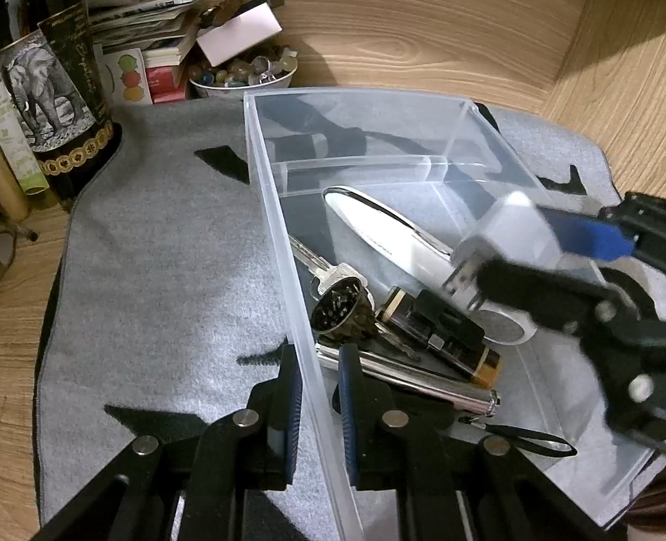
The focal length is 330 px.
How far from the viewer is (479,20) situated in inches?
11.78

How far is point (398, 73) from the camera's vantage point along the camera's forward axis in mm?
361

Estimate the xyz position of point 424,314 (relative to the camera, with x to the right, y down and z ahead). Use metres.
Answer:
(0.048, 0.023, 0.167)

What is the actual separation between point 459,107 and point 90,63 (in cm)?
26.1

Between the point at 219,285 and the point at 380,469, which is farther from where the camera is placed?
the point at 219,285

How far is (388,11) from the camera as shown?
288 mm

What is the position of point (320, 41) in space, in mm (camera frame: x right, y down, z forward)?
(-12, -263, 310)

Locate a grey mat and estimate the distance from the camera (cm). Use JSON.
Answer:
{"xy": [162, 258], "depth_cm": 18.6}

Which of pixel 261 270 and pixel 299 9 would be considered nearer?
pixel 261 270

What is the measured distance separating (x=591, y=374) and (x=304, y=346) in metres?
0.223

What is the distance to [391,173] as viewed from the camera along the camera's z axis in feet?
0.805

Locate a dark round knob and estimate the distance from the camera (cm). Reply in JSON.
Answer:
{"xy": [341, 309], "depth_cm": 17.3}

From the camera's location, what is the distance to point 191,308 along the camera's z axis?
0.171 m

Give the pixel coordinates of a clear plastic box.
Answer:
[269,205]

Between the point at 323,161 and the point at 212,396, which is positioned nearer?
the point at 212,396

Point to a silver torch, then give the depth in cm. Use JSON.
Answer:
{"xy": [424, 387], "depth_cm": 14.7}

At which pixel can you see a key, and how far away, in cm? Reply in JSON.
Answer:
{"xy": [317, 264], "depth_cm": 19.0}

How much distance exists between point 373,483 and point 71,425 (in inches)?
6.56

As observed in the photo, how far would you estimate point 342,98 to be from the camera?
0.602ft

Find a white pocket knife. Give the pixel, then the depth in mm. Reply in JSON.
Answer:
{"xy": [387, 232], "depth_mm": 181}

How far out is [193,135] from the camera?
24.5 centimetres

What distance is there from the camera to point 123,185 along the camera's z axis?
207 millimetres

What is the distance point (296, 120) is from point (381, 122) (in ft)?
0.192
